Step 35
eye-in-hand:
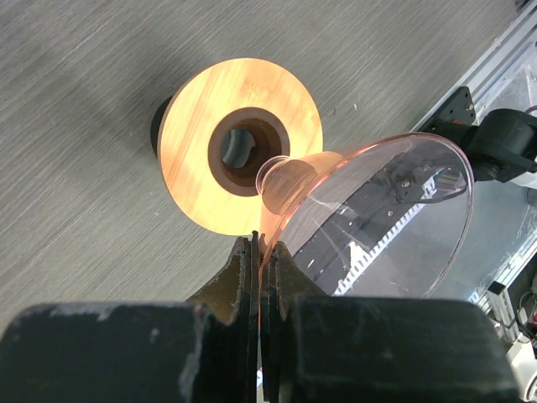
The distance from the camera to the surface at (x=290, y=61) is 14.7 in.
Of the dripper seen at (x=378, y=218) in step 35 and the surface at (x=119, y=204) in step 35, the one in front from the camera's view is the dripper seen at (x=378, y=218) in step 35.
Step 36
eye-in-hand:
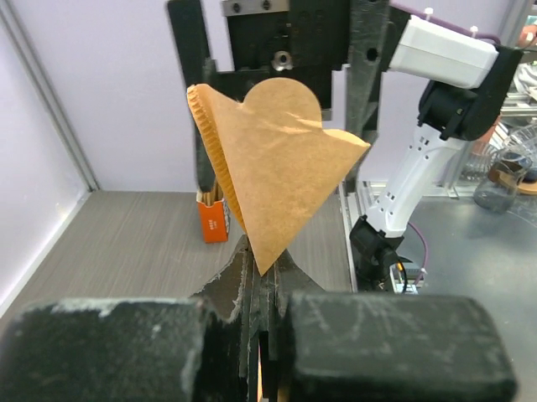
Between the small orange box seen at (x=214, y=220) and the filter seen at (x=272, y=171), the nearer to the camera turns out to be the filter.
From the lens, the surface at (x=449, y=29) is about 15.6 in away.
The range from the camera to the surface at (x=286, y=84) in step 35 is 8.7 in.
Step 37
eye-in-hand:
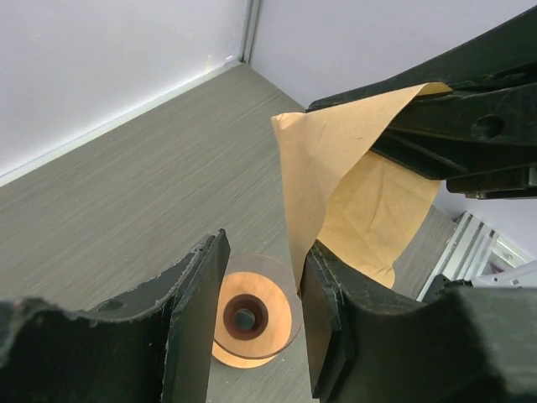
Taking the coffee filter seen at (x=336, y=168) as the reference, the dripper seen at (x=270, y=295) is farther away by 12.9 in.
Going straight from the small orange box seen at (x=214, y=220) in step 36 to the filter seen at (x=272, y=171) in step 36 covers 25.3 in.
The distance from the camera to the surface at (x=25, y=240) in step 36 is 29.6 in.
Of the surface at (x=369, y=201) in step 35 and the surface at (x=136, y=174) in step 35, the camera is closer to the surface at (x=369, y=201) in step 35.
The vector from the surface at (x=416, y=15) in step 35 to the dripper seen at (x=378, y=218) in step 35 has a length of 15.6 in.
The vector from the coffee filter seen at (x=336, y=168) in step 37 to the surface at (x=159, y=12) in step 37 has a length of 27.3 in.
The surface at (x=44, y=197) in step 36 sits 31.7 in from the camera.
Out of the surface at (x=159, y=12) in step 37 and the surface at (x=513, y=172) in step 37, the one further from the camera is the surface at (x=159, y=12) in step 37.
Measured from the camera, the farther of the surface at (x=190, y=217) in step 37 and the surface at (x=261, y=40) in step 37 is the surface at (x=261, y=40) in step 37.
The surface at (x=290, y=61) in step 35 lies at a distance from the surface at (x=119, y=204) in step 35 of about 9.5 in.
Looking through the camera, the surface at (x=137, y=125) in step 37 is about 28.9 in away.
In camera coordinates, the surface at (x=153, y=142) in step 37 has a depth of 28.2 in.
